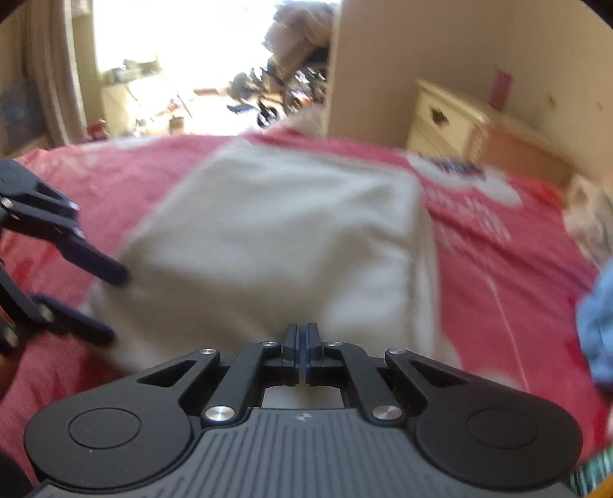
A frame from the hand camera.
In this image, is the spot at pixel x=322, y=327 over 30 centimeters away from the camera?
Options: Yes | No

No

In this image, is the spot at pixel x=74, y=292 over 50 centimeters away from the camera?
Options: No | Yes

No

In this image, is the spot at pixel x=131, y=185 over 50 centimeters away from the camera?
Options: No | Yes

No

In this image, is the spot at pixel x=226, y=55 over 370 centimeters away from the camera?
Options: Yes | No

No

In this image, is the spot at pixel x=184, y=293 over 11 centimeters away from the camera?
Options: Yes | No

Yes

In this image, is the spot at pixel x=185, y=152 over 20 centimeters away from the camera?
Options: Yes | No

Yes

